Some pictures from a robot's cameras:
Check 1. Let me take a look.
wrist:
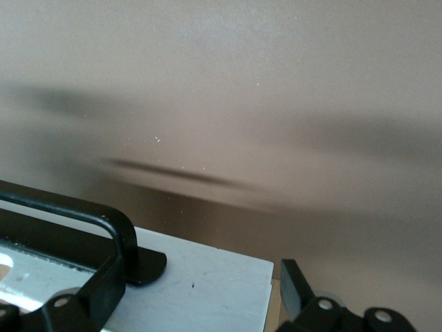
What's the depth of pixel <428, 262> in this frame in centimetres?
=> The camera sees pixel <428, 262> at a depth of 25.3 cm.
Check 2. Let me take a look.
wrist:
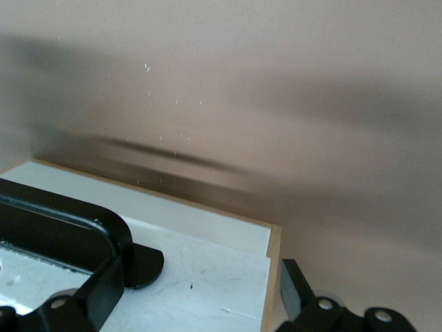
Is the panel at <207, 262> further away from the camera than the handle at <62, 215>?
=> Yes
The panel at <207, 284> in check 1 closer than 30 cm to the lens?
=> Yes
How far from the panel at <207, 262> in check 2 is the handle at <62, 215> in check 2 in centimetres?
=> Going straight from the handle at <62, 215> in check 2 to the panel at <207, 262> in check 2 covers 11.5 cm.
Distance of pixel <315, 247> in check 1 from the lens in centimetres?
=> The distance from the camera to pixel <315, 247> in check 1 comes out to 28.3 cm.
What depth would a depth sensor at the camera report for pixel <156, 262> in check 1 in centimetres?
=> The z-distance from the camera to pixel <156, 262> in check 1 is 15.6 cm.
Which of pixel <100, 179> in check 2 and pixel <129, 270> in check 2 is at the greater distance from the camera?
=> Ranking pixel <100, 179> in check 2 and pixel <129, 270> in check 2 by depth, the farther comes out as pixel <100, 179> in check 2.
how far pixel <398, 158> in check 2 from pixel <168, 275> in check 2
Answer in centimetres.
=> Between pixel <398, 158> in check 2 and pixel <168, 275> in check 2, the distance is 21.8 cm.
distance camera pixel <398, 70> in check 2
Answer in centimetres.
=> In camera coordinates, pixel <398, 70> in check 2 has a depth of 20.4 cm.
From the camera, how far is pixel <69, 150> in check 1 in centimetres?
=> From where the picture was taken, pixel <69, 150> in check 1 is about 34.2 cm away.
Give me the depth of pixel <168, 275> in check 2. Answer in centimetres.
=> Pixel <168, 275> in check 2 lies at roughly 20.2 cm from the camera.
